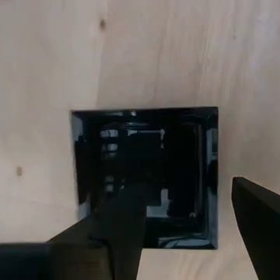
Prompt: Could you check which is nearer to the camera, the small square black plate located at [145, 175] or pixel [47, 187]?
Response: the small square black plate located at [145, 175]

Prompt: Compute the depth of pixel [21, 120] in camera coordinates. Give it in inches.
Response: around 5.3in

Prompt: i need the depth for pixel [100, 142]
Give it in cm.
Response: around 11.9cm

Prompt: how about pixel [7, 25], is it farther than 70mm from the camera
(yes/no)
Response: yes

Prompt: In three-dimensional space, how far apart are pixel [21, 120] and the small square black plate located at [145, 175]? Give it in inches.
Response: around 2.8in

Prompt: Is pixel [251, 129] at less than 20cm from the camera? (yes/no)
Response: yes

